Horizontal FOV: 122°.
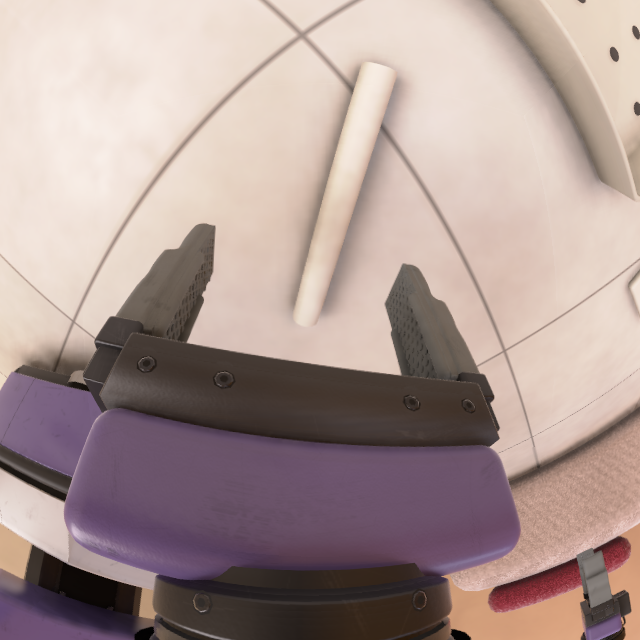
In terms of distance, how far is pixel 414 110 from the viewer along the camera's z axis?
0.16m

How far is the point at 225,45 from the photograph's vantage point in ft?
0.41

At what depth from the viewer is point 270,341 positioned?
0.956 ft

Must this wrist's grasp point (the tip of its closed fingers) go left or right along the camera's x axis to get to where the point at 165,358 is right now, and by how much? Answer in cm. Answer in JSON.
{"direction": "left", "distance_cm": 2.7}

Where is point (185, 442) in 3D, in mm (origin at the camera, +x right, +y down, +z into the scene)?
(-24, 22, 47)

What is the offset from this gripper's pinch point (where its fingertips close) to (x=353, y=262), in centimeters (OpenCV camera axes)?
(3.3, -1.8, 8.4)

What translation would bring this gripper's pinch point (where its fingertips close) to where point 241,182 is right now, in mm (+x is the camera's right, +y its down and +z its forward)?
(-48, -69, 40)

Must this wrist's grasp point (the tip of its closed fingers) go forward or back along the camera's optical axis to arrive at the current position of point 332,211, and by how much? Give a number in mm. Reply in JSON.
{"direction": "forward", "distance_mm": 35}

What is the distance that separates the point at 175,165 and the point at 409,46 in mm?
178

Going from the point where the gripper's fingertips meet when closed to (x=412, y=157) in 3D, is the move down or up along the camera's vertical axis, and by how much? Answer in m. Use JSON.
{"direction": "up", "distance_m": 0.084}

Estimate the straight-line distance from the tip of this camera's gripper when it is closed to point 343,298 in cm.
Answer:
11.1

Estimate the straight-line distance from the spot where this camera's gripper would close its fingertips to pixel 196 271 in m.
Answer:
0.06

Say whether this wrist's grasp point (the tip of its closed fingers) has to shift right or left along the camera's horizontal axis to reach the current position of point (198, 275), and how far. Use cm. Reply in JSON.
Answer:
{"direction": "left", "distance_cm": 4.4}

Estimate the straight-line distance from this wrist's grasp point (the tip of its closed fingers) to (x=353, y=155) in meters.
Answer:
0.08

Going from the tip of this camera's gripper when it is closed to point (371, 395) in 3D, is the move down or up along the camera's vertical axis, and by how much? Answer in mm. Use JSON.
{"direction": "down", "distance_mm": 45}

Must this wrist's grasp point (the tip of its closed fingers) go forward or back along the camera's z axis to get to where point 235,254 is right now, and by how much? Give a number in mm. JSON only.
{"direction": "forward", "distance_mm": 78}

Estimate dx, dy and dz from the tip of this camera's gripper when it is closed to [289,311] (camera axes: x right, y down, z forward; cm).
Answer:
(-2.0, 2.0, 11.6)

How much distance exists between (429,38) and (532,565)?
1.01 meters

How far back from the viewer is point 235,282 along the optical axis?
9.68 inches

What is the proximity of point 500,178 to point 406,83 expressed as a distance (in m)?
0.10
